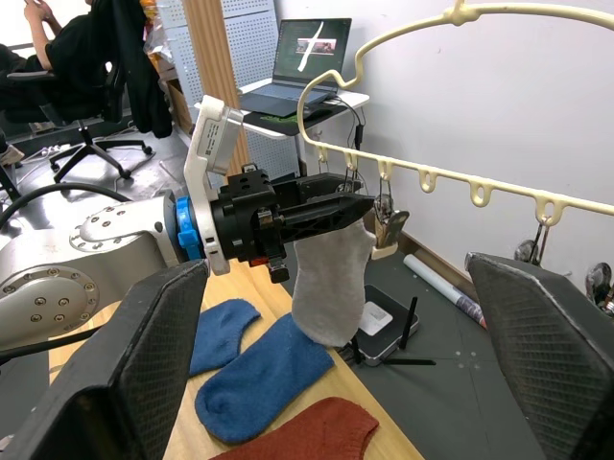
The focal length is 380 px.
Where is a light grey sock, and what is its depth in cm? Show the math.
Location: (329, 289)
Edge pixels: (299, 274), (363, 286)
Apparent size = √((363 − 299)² + (286 − 274)²) = 65 px
Actual size ≈ 6.6 cm
Distance from the camera = focal length × actual size ÷ apparent size = 380 × 6.6 ÷ 65 = 38.6 cm
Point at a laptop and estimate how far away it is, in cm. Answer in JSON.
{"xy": [312, 45], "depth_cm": 128.6}
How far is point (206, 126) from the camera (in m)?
0.226
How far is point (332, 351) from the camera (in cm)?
41.9
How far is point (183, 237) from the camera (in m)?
0.239
